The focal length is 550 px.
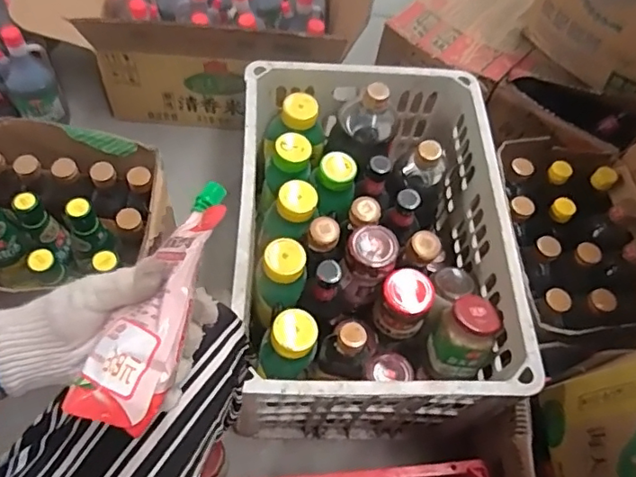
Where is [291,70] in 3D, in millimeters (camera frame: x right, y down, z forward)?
(-41, -251, 824)

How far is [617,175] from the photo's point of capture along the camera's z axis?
827 millimetres

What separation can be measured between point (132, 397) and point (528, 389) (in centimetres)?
45.2

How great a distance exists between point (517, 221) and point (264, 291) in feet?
1.212

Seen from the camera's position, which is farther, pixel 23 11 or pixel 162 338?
pixel 23 11

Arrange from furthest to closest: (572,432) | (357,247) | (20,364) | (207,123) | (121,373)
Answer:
1. (207,123)
2. (357,247)
3. (572,432)
4. (20,364)
5. (121,373)

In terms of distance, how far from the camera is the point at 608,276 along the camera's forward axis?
80.6cm

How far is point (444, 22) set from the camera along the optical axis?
979mm

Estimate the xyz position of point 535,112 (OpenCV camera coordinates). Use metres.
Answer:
(0.344, -0.200, 0.898)

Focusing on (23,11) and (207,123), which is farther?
(207,123)

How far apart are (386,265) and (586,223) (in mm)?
339

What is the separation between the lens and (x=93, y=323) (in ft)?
1.226

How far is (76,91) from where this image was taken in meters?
1.054

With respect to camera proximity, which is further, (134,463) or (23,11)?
(23,11)

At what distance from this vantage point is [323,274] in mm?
691

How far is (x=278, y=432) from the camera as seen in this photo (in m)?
0.818

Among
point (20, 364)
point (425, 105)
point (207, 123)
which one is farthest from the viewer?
point (207, 123)

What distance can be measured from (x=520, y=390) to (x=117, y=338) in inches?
17.78

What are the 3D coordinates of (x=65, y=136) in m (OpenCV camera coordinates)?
(-0.344, -0.139, 0.732)

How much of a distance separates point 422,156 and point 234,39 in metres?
0.345

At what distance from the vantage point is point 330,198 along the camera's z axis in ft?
2.630

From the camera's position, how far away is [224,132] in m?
1.107

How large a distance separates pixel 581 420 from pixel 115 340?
1.597 ft
